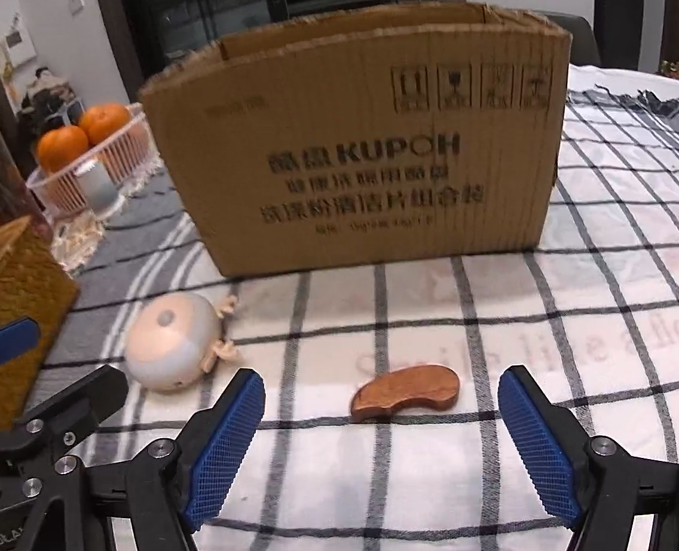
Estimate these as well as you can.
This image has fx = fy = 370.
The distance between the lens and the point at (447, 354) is eight inches.
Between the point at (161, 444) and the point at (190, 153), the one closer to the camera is the point at (161, 444).
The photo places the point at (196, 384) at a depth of eight inches.
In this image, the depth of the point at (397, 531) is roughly five inches.
